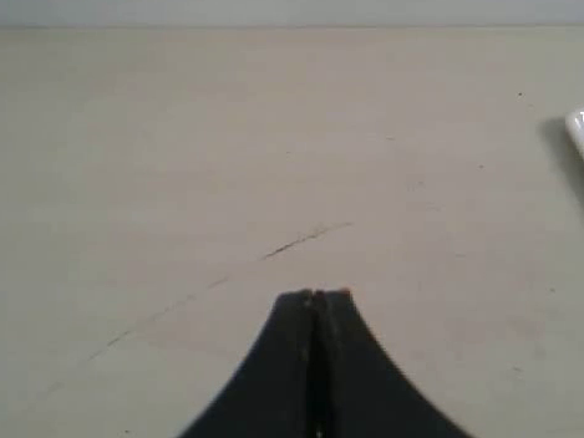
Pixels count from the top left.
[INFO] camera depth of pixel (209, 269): 37 centimeters
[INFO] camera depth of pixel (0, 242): 40 centimeters
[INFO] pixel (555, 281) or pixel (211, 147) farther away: pixel (211, 147)
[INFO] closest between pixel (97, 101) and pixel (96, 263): pixel (96, 263)
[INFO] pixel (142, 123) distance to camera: 51 centimeters
